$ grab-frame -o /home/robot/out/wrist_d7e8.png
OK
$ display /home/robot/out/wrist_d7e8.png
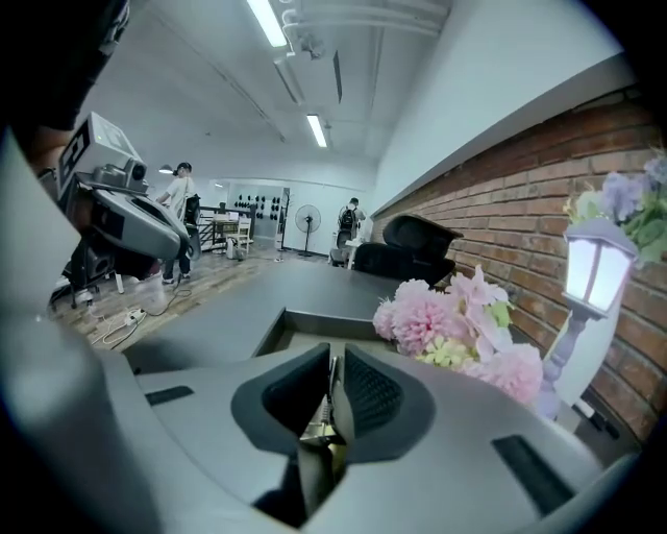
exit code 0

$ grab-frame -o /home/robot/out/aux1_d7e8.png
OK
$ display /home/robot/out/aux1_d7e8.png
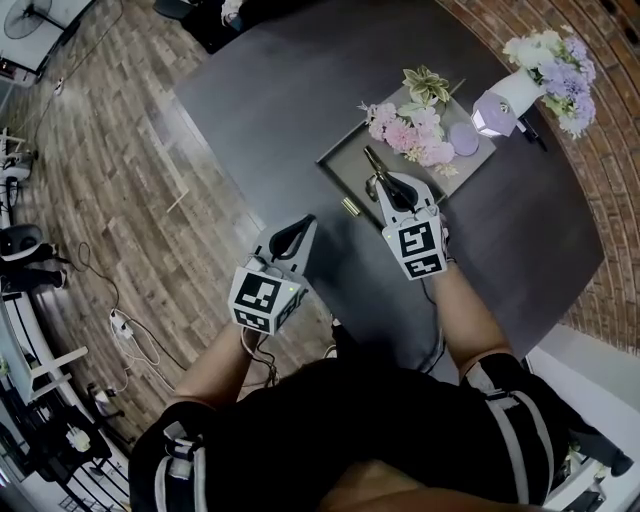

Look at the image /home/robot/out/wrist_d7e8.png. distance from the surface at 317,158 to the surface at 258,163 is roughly 1.80 m
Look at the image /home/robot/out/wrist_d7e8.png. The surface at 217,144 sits 3.71 m from the camera.
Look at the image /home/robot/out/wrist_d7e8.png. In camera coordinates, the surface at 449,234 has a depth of 0.49 m.
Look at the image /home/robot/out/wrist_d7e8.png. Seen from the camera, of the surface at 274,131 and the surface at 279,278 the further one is the surface at 274,131.
